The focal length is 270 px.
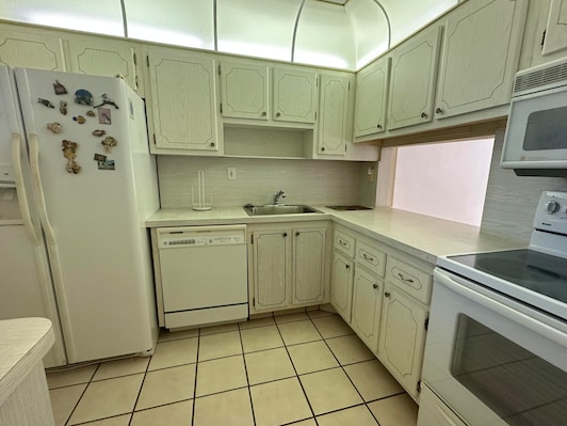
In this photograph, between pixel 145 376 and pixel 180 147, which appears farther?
pixel 180 147

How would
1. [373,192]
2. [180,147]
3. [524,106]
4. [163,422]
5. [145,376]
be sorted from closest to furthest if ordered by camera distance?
[524,106], [163,422], [145,376], [180,147], [373,192]

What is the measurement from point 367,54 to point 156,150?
196 cm

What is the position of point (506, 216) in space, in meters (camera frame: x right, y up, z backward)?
(1.28, -0.02, -1.47)

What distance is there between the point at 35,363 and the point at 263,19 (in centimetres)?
261

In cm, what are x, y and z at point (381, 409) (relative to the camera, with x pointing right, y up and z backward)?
(55, -110, -142)

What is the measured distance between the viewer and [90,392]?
160 cm

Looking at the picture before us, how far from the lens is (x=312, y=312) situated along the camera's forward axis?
2.48 metres

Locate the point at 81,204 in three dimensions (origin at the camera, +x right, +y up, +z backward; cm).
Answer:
(-114, 4, -163)

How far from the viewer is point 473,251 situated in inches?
48.4

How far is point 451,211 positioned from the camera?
2.11 metres

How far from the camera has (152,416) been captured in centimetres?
142

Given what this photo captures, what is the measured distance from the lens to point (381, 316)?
5.24 ft

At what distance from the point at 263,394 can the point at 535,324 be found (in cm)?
139

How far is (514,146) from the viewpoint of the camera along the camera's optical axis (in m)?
1.13

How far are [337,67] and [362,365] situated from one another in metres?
2.45

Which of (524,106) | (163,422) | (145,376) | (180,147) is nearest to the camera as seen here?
(524,106)

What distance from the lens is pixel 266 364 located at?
179cm

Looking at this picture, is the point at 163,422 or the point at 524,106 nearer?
the point at 524,106

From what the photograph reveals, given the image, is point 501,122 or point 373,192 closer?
point 501,122

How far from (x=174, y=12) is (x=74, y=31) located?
69cm

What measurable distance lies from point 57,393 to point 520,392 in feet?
7.49

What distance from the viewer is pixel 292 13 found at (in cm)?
236
